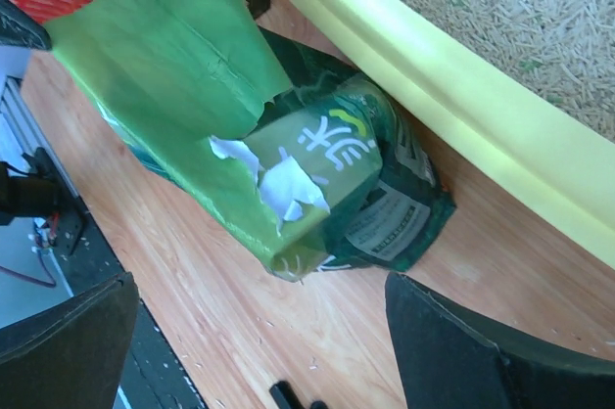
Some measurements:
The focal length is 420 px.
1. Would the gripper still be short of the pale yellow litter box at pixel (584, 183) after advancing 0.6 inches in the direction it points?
Yep.
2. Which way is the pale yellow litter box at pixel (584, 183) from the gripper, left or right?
Right.
